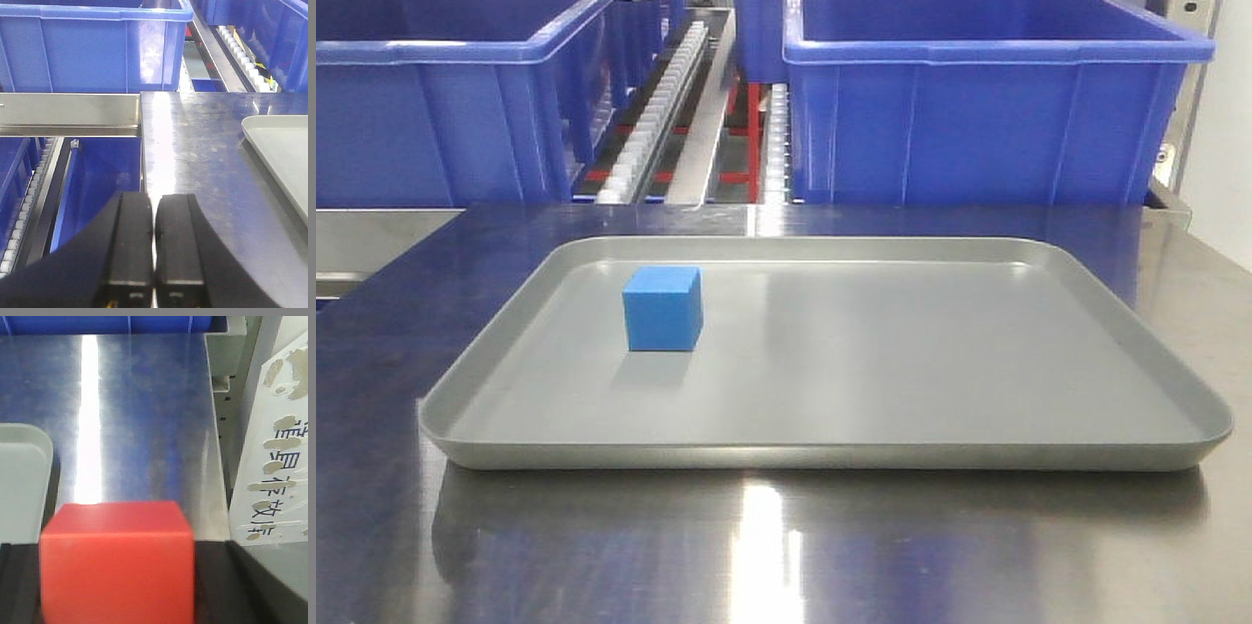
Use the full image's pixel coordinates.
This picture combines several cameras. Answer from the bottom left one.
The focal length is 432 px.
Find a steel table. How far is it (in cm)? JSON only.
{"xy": [100, 390], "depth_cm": 42.0}
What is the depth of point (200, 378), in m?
0.423
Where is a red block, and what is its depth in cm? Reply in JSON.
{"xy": [117, 587], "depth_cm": 9.3}
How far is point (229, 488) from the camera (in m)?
0.979
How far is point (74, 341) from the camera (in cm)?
46.8
